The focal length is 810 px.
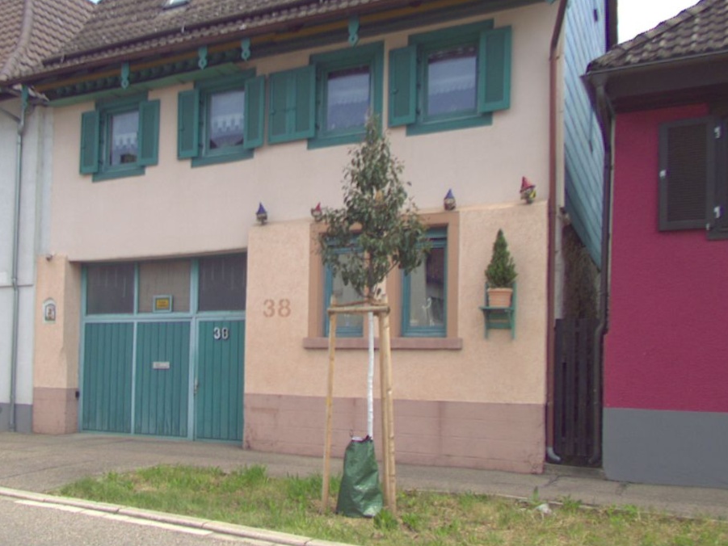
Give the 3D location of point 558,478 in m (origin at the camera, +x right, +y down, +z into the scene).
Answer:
(2.12, 2.24, 9.43)

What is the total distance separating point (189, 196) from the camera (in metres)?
12.5

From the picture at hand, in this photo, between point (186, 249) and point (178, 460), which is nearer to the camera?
point (178, 460)

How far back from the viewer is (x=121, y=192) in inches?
511

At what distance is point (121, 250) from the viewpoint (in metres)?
12.9

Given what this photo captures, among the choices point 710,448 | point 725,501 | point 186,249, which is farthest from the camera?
point 186,249

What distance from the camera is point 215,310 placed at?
1252 cm

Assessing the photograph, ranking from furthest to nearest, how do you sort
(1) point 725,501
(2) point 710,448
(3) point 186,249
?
1. (3) point 186,249
2. (2) point 710,448
3. (1) point 725,501

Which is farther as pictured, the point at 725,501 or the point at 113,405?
the point at 113,405

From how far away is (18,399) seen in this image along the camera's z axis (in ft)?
43.4

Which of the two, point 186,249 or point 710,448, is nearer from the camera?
point 710,448

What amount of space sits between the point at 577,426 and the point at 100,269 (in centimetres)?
812

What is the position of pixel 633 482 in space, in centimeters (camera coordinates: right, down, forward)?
(282, 220, 921)

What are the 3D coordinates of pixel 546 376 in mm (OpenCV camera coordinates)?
(2112, 1215, 10131)

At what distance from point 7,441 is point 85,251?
338cm

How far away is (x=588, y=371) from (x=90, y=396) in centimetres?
789

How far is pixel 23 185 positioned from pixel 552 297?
9059mm

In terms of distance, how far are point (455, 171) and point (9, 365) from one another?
8.27m

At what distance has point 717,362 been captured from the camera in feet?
31.2

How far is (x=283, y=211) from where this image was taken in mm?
11870

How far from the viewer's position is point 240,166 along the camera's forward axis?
12.3m

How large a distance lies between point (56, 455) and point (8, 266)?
497 centimetres

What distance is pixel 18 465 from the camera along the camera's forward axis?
9.04 meters
